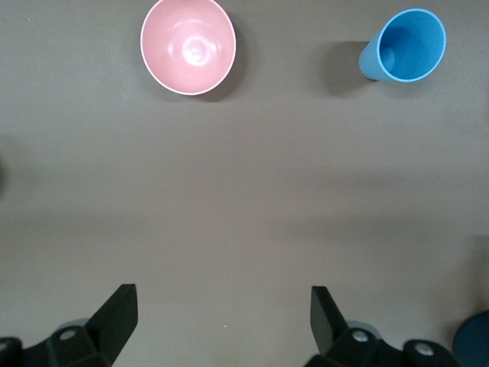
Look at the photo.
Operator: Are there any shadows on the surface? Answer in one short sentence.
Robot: Yes, there are soft shadows on the surface.
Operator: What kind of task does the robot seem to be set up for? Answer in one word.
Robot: Grasping
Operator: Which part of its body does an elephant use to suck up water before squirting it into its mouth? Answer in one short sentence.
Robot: An elephant uses its trunk.
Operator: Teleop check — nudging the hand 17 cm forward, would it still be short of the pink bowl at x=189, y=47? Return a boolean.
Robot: true
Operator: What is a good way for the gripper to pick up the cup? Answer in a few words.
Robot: Grip its sides gently
